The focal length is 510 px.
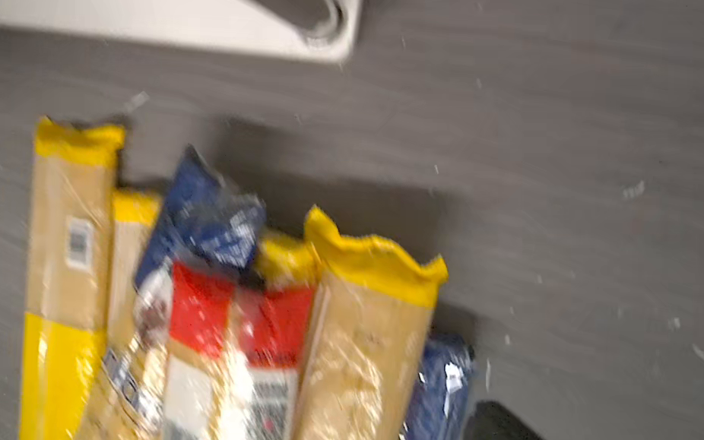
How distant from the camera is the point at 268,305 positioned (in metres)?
0.31

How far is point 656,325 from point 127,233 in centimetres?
35.1

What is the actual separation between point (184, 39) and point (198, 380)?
7.91 inches

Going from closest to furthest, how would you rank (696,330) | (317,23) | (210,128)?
(317,23) < (696,330) < (210,128)

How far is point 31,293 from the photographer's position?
0.40 metres

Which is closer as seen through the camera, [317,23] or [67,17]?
[317,23]

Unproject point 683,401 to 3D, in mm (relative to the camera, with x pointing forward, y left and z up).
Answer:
(362, -179, -91)

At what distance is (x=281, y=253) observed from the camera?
32.3cm

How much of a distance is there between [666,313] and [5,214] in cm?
50.2

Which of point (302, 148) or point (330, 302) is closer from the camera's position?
point (330, 302)

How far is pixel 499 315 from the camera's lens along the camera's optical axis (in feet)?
1.21

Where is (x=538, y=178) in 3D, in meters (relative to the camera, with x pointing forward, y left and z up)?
(0.354, -0.110, 0.027)

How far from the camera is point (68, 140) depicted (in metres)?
0.38

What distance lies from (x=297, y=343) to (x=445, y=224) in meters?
0.12

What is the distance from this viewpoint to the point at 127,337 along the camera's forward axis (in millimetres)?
373

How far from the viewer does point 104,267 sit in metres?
0.40

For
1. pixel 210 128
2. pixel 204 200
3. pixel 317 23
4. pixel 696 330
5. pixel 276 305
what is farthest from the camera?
pixel 210 128

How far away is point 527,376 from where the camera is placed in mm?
373

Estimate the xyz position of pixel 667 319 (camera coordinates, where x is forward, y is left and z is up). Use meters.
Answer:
(0.356, -0.173, -0.048)

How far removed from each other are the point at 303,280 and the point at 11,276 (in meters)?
0.30

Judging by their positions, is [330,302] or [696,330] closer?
[330,302]

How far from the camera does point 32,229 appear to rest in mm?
392

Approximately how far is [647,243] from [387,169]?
0.494 ft
